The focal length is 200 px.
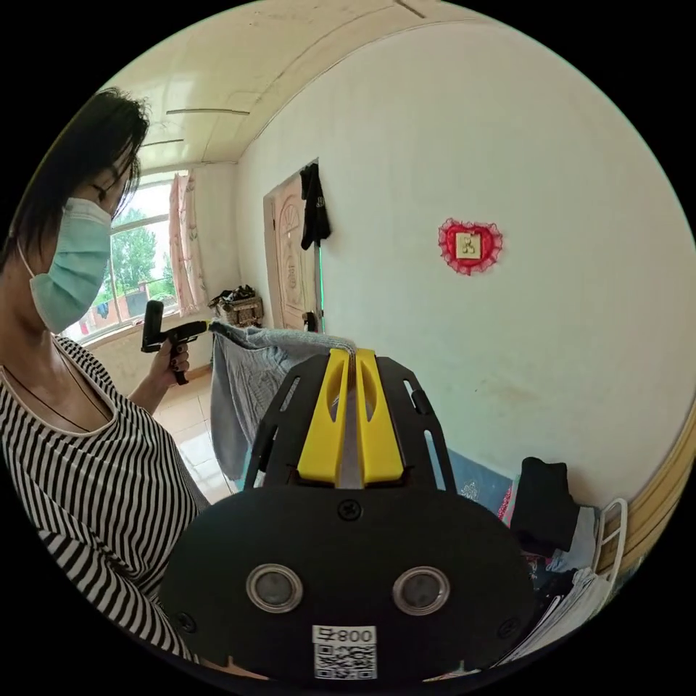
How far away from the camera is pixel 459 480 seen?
3.592 feet

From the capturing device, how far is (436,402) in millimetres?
1357
